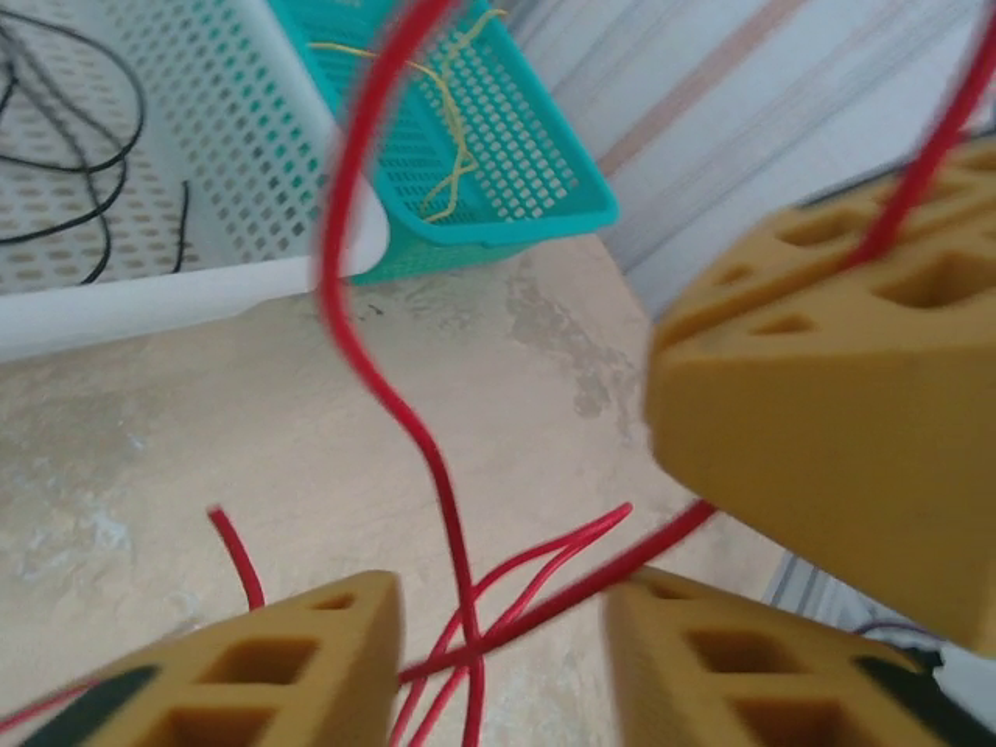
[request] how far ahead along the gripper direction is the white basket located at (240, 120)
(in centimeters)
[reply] Estimated 29.8 centimeters.
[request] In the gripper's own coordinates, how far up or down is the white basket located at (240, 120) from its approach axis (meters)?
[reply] Move the gripper 0.049 meters up.
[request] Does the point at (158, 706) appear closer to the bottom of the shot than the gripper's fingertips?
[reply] Yes.
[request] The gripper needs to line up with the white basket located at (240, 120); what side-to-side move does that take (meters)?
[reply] Something like 0.146 meters left.
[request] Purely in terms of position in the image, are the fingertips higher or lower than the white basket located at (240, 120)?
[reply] The fingertips are lower in the image.
